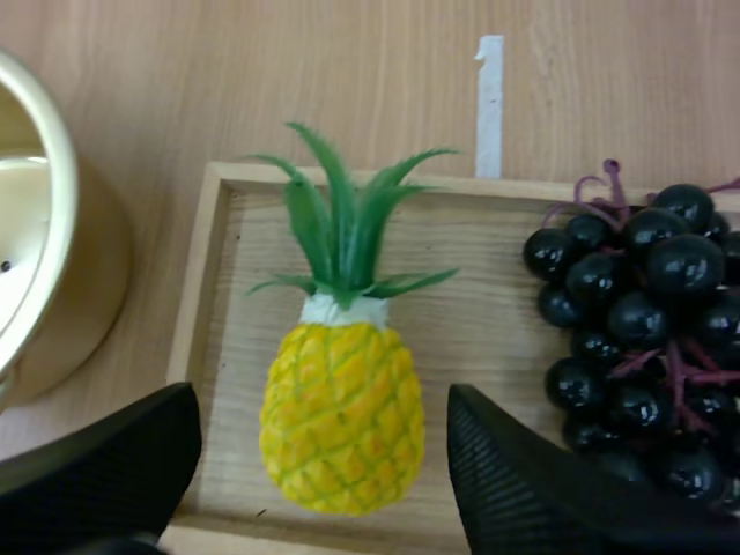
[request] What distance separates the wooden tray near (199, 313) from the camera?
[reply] 194 mm
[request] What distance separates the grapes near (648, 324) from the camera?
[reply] 145 mm
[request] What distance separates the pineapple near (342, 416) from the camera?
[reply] 134 mm
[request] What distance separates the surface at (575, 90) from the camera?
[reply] 225 mm
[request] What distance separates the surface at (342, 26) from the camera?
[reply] 243 mm
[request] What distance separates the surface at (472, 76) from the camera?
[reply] 231 mm
